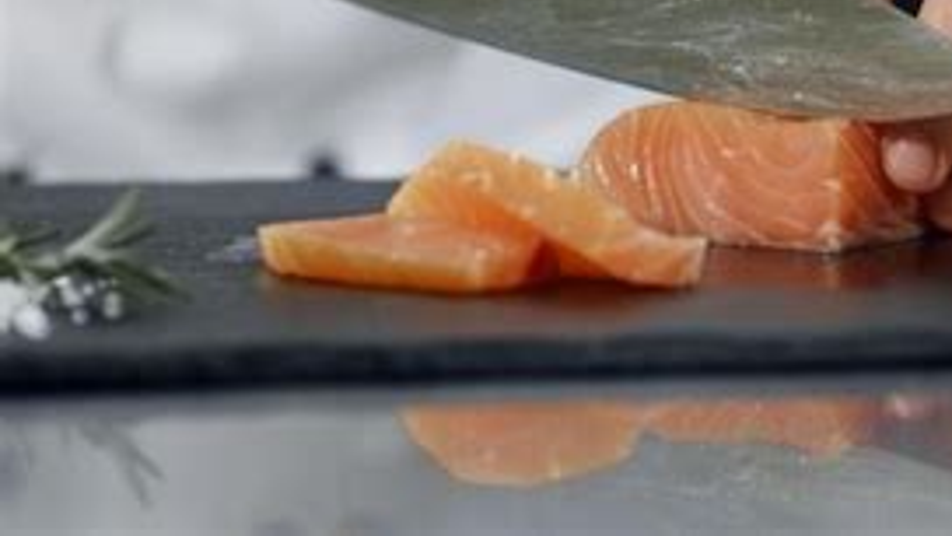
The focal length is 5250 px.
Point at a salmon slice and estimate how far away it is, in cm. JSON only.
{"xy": [750, 176], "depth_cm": 143.1}
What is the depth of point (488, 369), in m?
1.28
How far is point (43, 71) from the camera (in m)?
1.73
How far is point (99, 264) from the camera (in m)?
1.30
